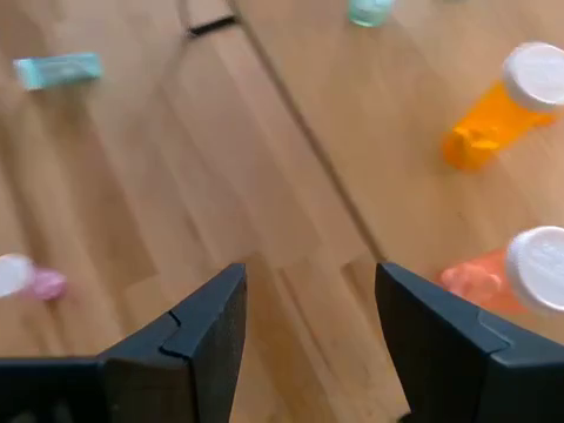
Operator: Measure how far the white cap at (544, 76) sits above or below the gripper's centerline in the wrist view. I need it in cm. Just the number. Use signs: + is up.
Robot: 5
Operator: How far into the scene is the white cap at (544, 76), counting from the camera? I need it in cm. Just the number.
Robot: 14
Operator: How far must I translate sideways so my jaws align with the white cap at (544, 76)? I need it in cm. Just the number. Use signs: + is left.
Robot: -8
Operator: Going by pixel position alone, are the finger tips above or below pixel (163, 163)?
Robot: below
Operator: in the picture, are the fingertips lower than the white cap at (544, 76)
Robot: yes
